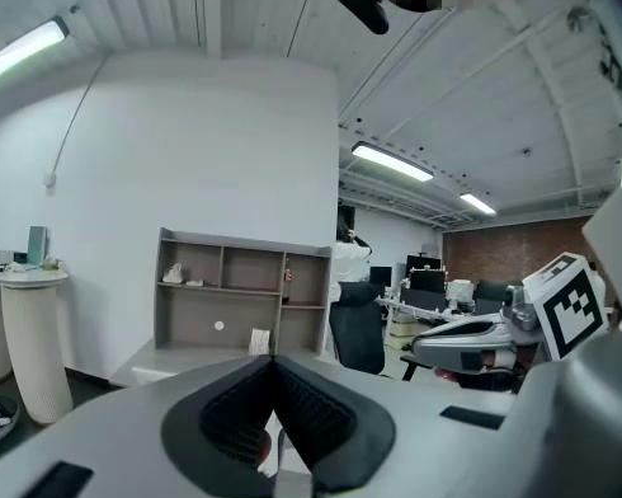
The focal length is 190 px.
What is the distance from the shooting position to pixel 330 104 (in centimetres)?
128.5

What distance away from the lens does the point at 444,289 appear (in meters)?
2.375

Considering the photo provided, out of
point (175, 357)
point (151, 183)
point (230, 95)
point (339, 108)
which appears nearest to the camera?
point (175, 357)

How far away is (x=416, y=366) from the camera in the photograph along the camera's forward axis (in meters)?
1.154

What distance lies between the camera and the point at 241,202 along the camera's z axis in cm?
99.9

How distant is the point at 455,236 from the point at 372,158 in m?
4.440

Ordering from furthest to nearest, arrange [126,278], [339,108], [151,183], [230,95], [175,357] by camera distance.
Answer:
[339,108]
[230,95]
[151,183]
[126,278]
[175,357]

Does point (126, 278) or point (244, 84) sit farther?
point (244, 84)

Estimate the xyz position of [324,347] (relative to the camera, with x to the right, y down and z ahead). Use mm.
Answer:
(87, 546, 1001)

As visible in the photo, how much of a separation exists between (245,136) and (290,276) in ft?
2.880

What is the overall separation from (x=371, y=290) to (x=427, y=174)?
1.759 m

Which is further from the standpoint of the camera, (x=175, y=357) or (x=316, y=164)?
(x=316, y=164)

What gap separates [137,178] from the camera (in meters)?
0.778

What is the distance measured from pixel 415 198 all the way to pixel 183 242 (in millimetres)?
4152

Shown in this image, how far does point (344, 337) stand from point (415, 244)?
4570 millimetres

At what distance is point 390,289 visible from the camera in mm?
3386

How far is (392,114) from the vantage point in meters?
1.878

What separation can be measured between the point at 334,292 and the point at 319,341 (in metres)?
0.362

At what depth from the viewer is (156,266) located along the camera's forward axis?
702 mm

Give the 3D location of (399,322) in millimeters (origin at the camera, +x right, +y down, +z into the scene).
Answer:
(1487, 1180, 2994)

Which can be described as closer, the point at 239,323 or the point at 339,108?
the point at 239,323

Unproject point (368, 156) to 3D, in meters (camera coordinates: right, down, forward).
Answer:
(0.650, -1.001, 2.010)

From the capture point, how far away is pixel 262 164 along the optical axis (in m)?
1.056
